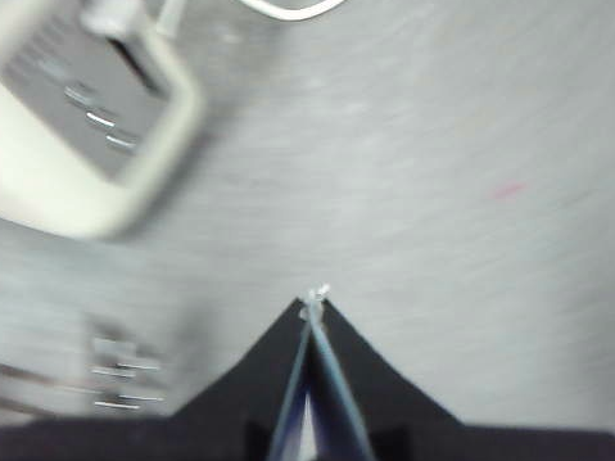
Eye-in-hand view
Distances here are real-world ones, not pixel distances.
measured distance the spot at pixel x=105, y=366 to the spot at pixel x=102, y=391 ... 1.5 centimeters.
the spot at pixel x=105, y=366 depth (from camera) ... 36.3 centimeters.
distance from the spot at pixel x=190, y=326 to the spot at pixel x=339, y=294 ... 9.5 centimeters.
